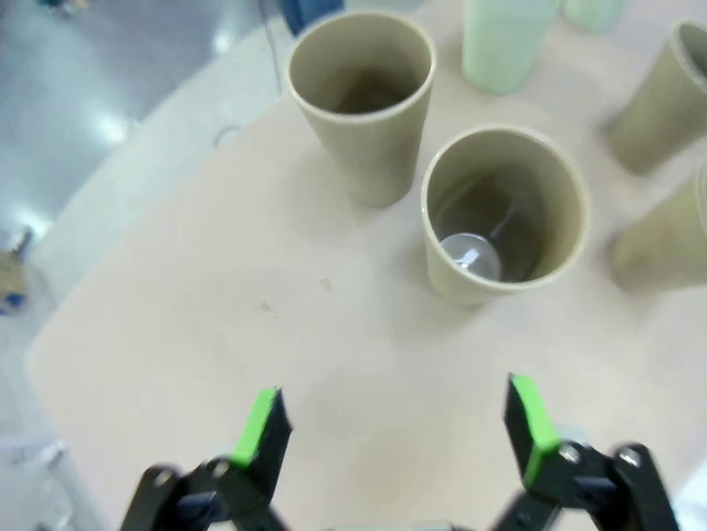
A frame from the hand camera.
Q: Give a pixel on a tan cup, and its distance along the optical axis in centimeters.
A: x=504, y=210, 28 centimetres
